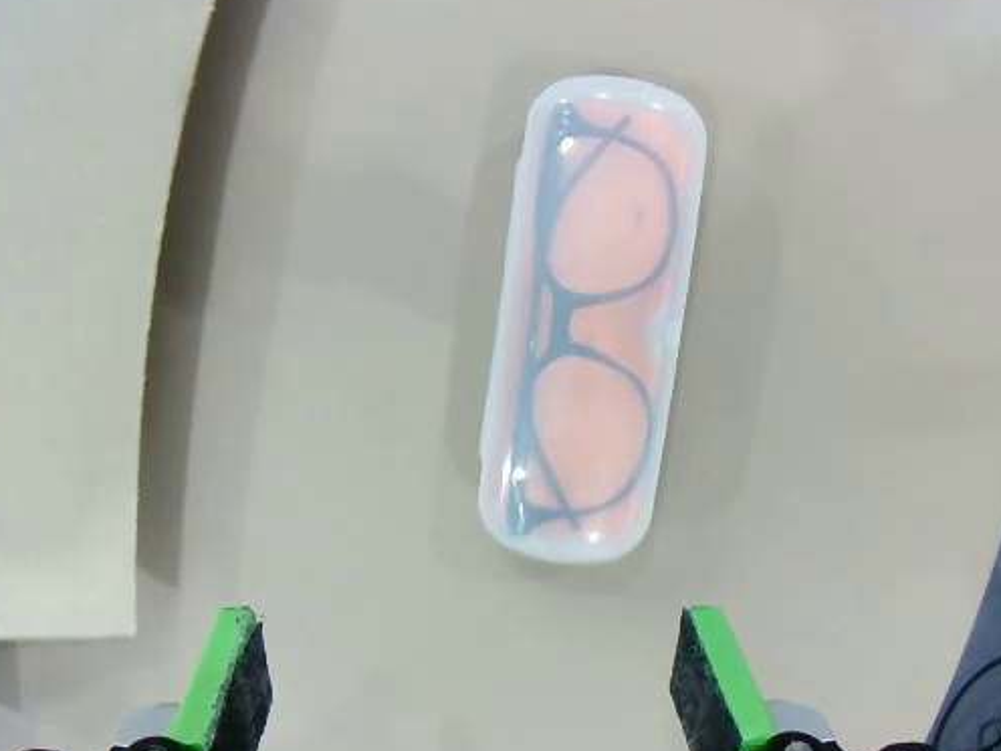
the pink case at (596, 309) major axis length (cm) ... 18
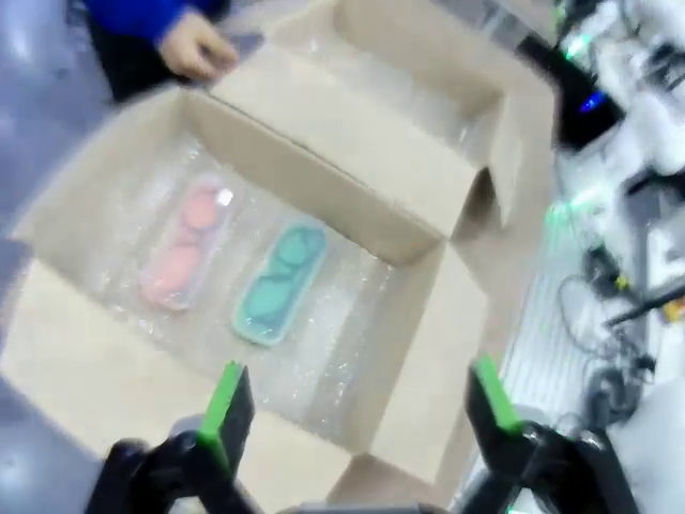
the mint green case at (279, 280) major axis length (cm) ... 15
